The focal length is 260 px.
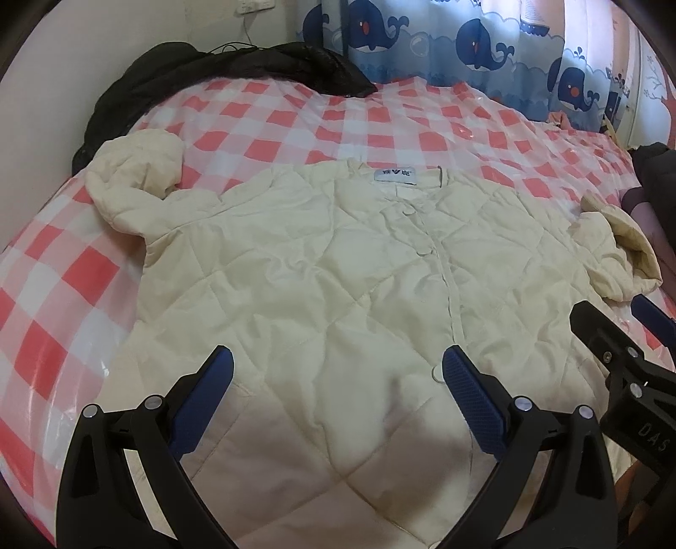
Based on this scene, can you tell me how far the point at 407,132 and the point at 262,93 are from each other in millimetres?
342

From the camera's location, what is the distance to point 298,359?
0.563 feet

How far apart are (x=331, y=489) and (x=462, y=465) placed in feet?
0.252

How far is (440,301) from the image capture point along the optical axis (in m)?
0.191

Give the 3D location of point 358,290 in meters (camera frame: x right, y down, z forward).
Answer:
(0.018, 0.013, 0.204)

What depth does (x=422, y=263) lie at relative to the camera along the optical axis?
0.221 meters

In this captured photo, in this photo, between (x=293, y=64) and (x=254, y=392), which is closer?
(x=254, y=392)

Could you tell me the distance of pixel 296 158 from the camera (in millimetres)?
408

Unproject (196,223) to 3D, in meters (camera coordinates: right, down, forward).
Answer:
(-0.133, -0.048, 0.219)

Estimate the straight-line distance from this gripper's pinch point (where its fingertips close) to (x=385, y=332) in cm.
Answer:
6.0

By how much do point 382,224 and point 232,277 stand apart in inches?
6.98

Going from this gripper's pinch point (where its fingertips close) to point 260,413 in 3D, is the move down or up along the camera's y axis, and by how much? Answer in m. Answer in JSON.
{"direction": "down", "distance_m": 0.055}

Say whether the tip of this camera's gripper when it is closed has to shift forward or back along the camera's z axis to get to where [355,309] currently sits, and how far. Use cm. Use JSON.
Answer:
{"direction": "forward", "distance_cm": 6.3}

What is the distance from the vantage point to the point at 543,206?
32.0 cm

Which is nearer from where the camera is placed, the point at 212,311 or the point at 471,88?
the point at 212,311

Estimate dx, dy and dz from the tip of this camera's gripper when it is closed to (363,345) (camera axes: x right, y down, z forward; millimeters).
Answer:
(19, 14, 42)

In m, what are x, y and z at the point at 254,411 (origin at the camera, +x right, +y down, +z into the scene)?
(-0.053, 0.089, 0.146)

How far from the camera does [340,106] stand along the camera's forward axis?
1.851 ft

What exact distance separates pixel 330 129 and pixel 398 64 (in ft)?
1.706

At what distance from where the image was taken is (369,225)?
0.293m

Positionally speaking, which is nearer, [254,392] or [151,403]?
[151,403]

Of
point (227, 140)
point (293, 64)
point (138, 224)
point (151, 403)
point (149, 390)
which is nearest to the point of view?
point (151, 403)

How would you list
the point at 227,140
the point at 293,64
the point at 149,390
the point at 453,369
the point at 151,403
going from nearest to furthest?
the point at 151,403 → the point at 453,369 → the point at 149,390 → the point at 227,140 → the point at 293,64

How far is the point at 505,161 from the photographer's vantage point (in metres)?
0.438

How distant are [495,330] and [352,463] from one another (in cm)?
14.3

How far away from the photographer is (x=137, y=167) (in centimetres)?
23.4

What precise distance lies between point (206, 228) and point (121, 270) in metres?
0.117
